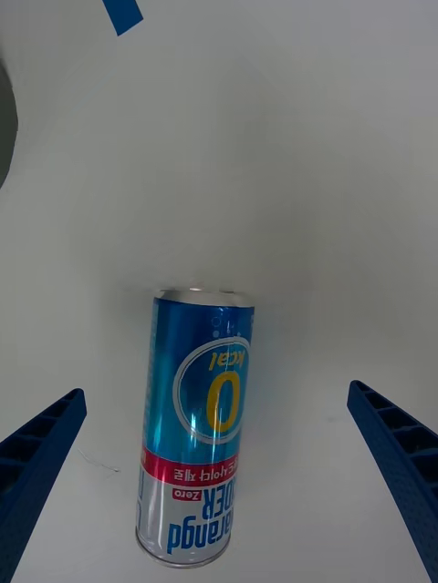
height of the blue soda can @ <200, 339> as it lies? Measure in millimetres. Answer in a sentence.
The blue soda can @ <200, 339> stands 52 millimetres high.
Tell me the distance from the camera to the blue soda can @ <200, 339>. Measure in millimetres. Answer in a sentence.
The depth of the blue soda can @ <200, 339> is 163 millimetres.
